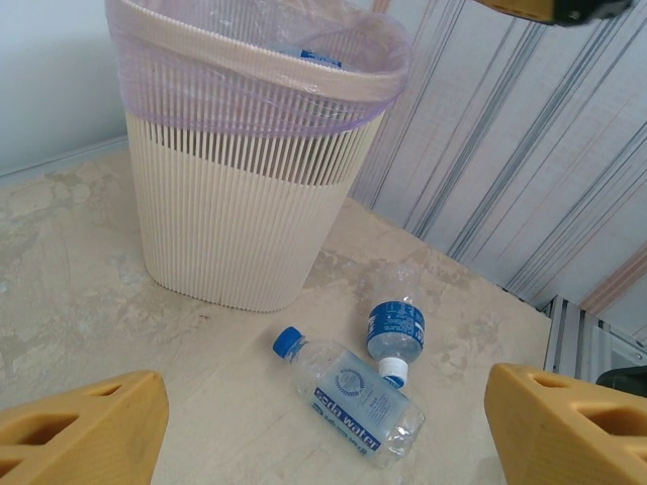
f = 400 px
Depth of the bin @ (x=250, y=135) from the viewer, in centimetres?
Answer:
30.3 centimetres
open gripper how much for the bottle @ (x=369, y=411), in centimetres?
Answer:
6.6 centimetres
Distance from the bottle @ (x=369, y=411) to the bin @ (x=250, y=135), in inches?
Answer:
10.4 inches
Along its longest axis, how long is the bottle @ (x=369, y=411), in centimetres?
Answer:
16.1 centimetres
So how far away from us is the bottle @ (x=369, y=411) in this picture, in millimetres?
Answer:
360 millimetres
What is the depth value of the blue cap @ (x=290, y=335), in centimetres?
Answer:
41.2 centimetres
